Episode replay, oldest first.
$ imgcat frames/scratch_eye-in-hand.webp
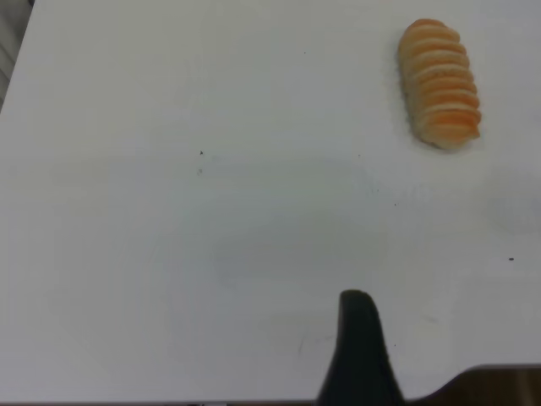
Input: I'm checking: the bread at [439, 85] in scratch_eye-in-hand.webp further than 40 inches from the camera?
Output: no
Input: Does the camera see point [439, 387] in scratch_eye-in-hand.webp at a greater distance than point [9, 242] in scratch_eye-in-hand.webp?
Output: no
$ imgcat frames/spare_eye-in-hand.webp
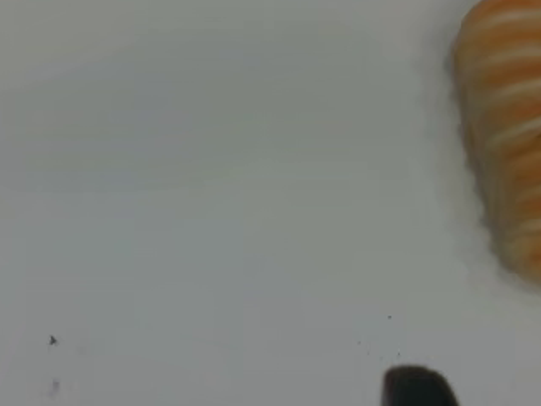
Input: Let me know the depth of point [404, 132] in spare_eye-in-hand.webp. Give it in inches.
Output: 19.9 inches
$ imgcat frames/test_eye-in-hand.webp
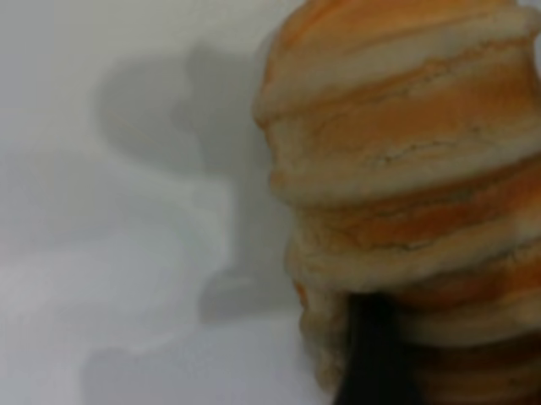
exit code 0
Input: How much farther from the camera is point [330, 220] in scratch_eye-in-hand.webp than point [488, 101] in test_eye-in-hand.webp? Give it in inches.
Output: 14.6 inches
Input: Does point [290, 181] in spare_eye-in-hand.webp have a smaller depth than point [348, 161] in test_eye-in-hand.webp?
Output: no
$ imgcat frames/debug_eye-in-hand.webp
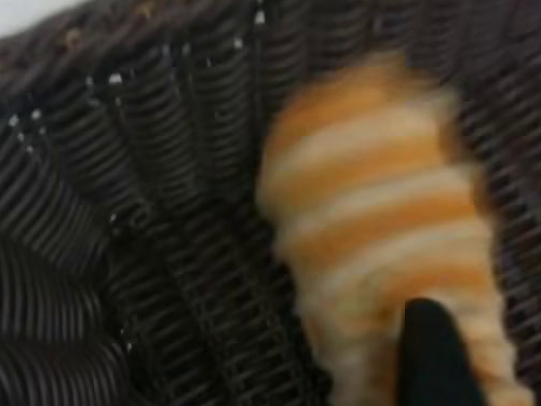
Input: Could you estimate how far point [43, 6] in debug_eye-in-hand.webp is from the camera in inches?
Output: 10.9 inches
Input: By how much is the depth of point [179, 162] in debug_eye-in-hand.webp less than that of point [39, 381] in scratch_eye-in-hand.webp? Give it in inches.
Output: 5.9 inches
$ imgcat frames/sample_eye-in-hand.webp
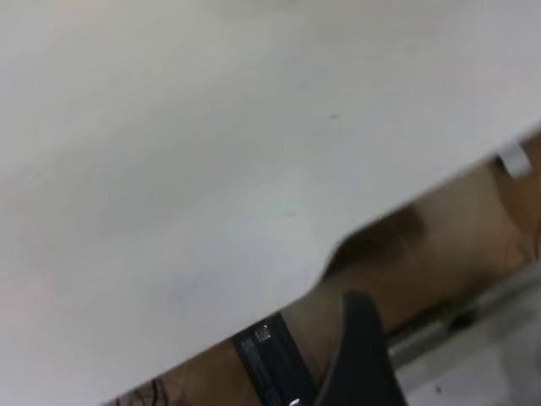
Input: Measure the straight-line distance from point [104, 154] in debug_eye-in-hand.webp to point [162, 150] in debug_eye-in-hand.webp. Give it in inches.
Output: 0.8 inches
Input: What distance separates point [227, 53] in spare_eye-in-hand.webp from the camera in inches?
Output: 20.5 inches
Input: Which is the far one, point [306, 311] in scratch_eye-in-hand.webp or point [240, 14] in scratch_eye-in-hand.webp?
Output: point [240, 14] in scratch_eye-in-hand.webp
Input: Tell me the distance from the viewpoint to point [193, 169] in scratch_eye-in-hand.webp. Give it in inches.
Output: 19.5 inches
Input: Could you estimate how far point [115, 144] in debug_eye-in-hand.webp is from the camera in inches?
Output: 9.6 inches
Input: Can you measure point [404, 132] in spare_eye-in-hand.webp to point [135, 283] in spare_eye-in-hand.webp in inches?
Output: 5.8 inches
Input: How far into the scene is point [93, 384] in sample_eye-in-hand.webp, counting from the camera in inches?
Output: 14.5 inches
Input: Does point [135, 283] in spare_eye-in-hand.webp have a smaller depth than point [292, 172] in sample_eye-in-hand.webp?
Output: no
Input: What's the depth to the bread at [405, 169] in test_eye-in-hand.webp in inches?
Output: 3.7 inches
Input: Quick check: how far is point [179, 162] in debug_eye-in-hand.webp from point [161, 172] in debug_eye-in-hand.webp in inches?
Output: 0.3 inches
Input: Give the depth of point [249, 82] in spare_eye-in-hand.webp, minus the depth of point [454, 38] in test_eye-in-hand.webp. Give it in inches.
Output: 16.6 inches
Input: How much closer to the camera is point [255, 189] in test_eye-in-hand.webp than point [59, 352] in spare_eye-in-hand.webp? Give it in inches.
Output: 13.2 inches
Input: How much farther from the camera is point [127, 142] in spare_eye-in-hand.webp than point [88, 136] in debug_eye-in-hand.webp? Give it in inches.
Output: 10.5 inches
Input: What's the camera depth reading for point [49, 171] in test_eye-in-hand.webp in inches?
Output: 5.0 inches
